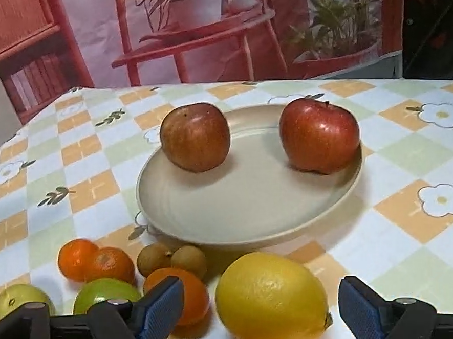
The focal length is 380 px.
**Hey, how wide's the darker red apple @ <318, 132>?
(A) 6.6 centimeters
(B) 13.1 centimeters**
A

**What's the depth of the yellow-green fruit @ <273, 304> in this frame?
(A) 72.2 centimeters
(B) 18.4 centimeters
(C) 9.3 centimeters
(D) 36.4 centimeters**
B

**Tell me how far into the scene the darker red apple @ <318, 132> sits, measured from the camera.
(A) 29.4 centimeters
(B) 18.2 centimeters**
A

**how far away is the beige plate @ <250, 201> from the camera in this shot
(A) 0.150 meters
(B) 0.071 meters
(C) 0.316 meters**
C

